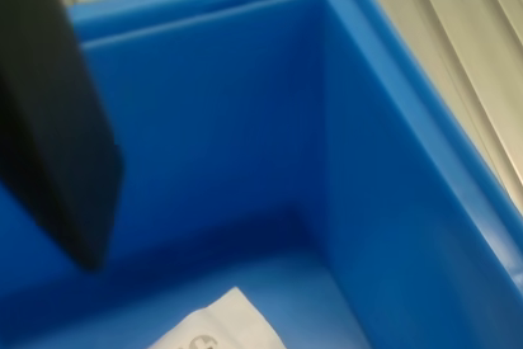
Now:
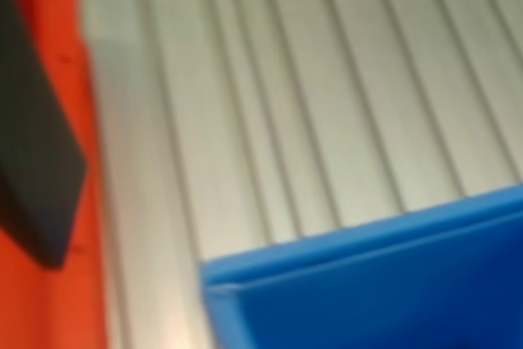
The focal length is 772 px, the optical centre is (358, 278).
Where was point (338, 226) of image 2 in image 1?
hidden
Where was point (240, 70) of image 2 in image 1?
out of view
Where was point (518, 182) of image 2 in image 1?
hidden
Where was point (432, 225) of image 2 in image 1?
[160, 2]
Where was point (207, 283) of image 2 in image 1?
out of view
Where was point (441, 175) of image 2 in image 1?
hidden
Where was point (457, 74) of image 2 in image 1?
out of view
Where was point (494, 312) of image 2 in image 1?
[300, 149]
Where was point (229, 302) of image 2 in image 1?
out of view
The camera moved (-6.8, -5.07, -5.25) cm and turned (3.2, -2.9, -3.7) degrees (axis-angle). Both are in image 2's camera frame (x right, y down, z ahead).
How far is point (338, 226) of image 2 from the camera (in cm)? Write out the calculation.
Match in image 1: hidden, so can't triangulate
Depth by eye ≈ 42.8 cm
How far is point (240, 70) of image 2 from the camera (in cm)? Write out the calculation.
Match in image 1: out of view, so can't triangulate
Depth by eye ≈ 47.4 cm
